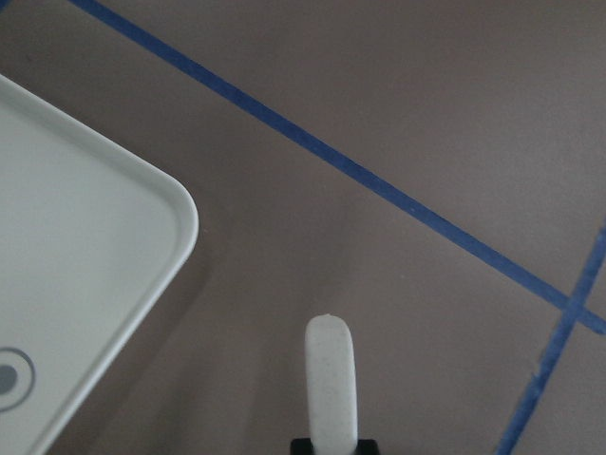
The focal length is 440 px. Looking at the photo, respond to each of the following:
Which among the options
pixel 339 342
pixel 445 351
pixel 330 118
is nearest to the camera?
pixel 339 342

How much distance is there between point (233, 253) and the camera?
9.88 inches

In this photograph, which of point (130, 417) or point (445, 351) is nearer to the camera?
point (130, 417)

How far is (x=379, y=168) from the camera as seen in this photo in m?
0.27

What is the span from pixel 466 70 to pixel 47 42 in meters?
0.27

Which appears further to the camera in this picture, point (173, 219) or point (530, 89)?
point (530, 89)

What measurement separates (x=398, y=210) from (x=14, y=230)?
21.7cm

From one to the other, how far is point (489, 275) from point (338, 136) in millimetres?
125

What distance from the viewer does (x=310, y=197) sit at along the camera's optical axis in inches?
10.39

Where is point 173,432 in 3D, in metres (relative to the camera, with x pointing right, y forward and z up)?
(-0.067, 0.227, -0.106)

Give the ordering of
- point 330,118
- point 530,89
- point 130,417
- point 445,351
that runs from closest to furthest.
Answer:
point 130,417 < point 445,351 < point 330,118 < point 530,89

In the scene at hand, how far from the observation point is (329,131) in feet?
0.90

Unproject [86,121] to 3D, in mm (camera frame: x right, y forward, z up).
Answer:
(-127, 260, 63)

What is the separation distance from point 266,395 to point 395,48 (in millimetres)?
231

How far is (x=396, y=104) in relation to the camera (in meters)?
0.28

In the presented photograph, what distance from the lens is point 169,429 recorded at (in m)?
0.23

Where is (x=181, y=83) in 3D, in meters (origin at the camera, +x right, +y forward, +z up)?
(-0.074, 0.272, 0.089)

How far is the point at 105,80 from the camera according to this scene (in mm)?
267

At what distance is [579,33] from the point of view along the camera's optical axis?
0.31m

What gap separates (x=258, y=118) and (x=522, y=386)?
0.727 feet

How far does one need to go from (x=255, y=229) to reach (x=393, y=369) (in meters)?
0.11

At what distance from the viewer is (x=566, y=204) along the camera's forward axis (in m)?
0.28

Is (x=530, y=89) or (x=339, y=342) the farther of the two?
(x=530, y=89)
